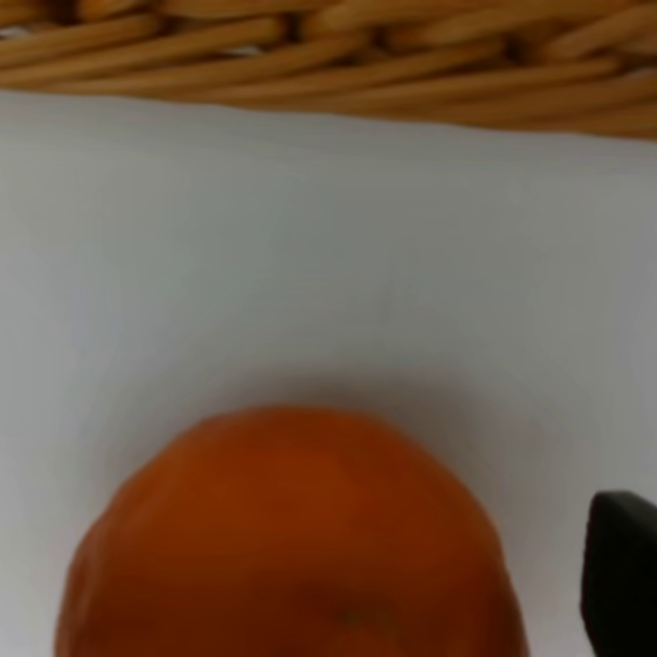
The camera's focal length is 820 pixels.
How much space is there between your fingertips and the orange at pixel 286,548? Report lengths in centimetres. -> 0.3 centimetres
